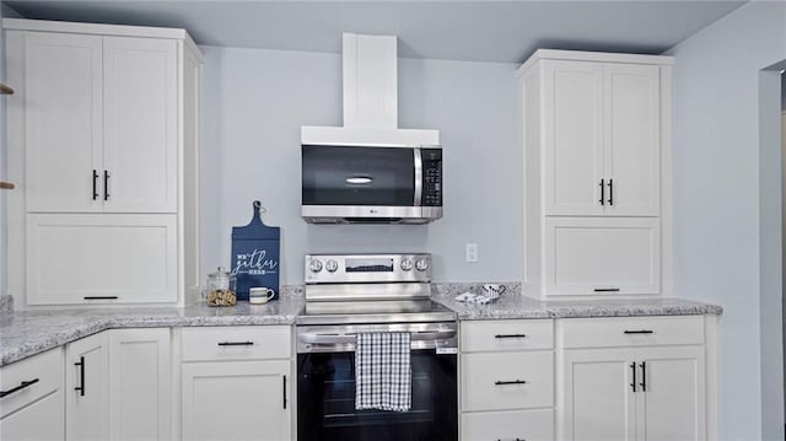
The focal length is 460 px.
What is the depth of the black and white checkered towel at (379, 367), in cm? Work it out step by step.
Opposite edges: (383, 331), (383, 410)
Real size ≈ 34.2 cm
Apparent size = 410 − 331 = 79 px
Distance = focal length × real size / apparent size = 460 × 34.2 / 79 = 199.1 cm
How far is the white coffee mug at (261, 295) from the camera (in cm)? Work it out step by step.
Opposite edges: (249, 295), (275, 295)
Real size ≈ 13.6 cm
Apparent size = 275 − 249 = 26 px
Distance = focal length × real size / apparent size = 460 × 13.6 / 26 = 240.6 cm
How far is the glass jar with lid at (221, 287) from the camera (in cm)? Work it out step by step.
Opposite edges: (219, 267), (219, 307)
Real size ≈ 20.6 cm
Apparent size = 307 − 267 = 40 px
Distance = focal length × real size / apparent size = 460 × 20.6 / 40 = 236.9 cm
